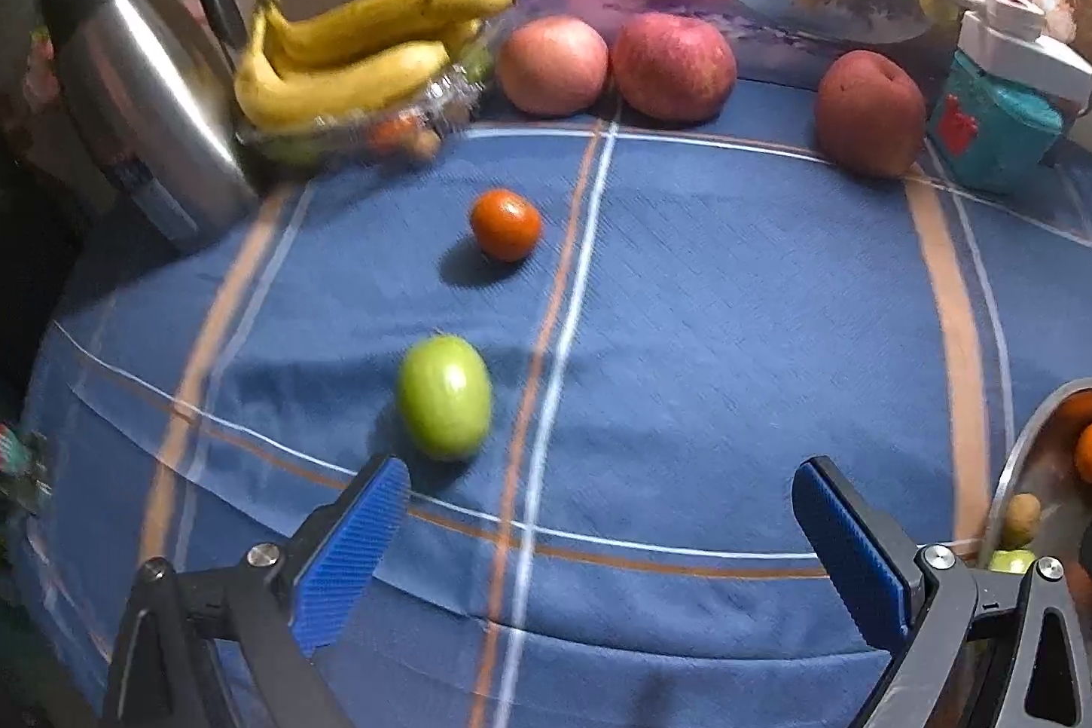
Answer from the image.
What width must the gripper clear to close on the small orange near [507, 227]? Probably around 36 millimetres.
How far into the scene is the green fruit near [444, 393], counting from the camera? I'd estimate 165 millimetres.
